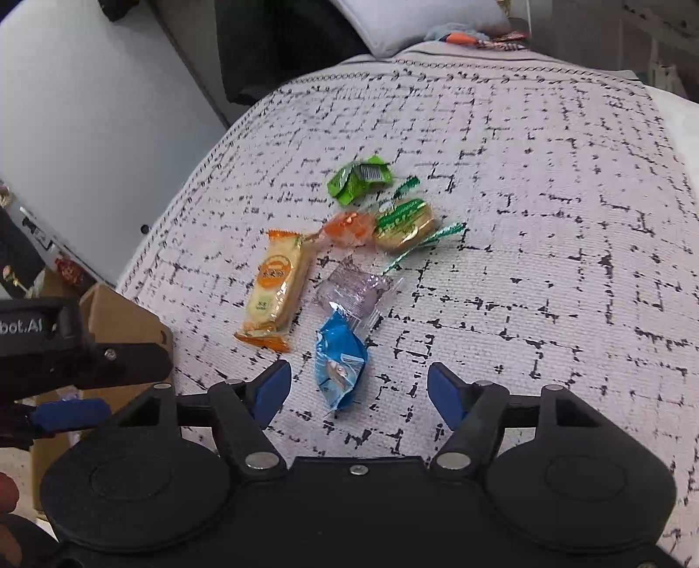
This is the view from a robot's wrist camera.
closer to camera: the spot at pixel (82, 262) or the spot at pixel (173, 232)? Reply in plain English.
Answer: The spot at pixel (173, 232) sits closer.
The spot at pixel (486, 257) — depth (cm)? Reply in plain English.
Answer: Close to 20.4 centimetres.
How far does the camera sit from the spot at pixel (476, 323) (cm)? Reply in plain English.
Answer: Somewhere near 18.4 centimetres.
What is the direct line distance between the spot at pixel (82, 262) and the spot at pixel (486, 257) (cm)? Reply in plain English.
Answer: I'd say 163.7 centimetres.
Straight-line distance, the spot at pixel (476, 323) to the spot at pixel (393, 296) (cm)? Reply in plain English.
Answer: approx 6.0 centimetres
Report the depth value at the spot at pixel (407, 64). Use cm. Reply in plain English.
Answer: Maybe 37.8 centimetres.
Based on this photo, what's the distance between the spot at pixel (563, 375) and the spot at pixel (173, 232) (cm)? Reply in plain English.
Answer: I get 43.0 centimetres.
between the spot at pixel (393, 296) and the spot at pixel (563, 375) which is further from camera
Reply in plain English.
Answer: The farther one is the spot at pixel (393, 296).
